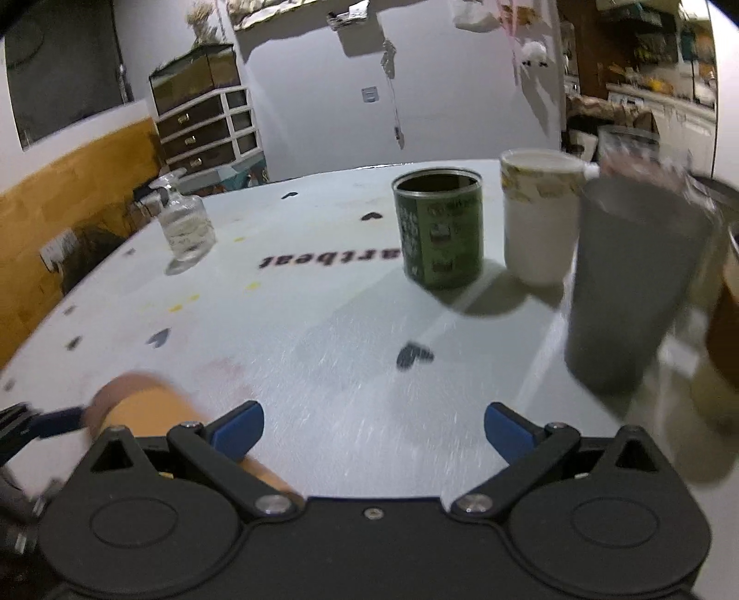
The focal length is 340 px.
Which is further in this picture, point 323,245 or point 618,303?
point 323,245

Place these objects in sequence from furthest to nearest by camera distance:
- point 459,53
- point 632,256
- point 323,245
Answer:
point 459,53 > point 323,245 > point 632,256

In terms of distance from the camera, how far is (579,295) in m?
0.159

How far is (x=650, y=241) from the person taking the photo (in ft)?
0.341

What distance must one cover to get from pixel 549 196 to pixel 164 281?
17.50 inches

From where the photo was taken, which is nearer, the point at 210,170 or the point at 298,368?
the point at 298,368

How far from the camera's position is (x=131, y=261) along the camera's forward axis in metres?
0.497

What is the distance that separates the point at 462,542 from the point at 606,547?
0.082ft

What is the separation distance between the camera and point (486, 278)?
277 mm

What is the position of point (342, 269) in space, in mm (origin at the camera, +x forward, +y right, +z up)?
(323, -33, 48)

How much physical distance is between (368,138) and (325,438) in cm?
115.5

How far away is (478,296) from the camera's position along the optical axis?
25.9cm

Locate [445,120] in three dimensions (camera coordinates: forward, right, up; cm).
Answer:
(99.8, 23.0, 67.2)

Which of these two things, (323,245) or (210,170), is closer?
(323,245)

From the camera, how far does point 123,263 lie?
502mm

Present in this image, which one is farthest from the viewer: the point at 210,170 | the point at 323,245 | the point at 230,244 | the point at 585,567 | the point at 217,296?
the point at 210,170

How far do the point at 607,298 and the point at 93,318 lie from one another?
21.89 inches

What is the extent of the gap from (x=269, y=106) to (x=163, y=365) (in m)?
1.176

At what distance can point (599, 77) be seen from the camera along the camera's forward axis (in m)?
1.939

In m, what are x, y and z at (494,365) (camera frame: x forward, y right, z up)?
(0.204, 0.073, -0.028)

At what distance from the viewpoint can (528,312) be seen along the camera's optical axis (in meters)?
0.235

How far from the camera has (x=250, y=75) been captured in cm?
97.4

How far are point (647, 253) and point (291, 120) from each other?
1284mm
